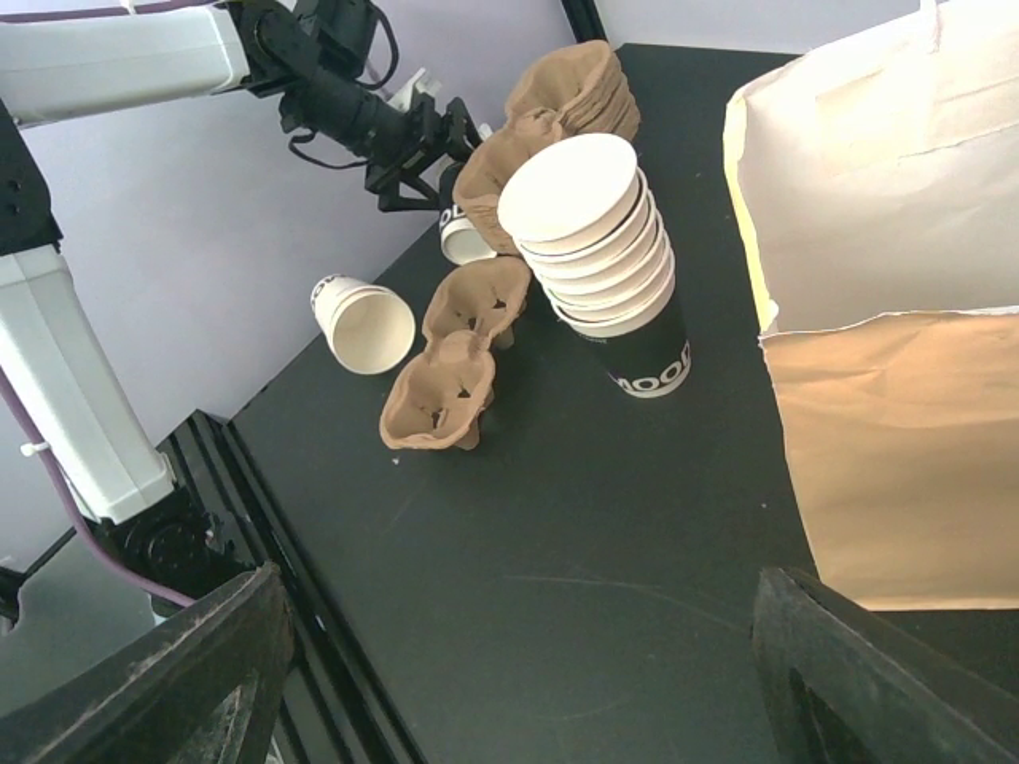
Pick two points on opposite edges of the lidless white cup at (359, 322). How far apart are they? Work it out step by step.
Actual size ≈ 8.4 cm
Edge pixels: (326, 338), (403, 302)
Size in the image = √((403 - 326)² + (338 - 302)²) = 85 px
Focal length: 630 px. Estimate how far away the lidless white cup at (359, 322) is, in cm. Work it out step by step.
Depth = focal length · actual size / size in the image = 630 · 8.4 / 85 = 62.3 cm
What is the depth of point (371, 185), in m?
0.629
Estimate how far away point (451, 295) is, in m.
0.619
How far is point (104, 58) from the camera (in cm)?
40.7
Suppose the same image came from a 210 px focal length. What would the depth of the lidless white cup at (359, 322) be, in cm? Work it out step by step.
Depth = focal length · actual size / size in the image = 210 · 8.4 / 85 = 20.8 cm
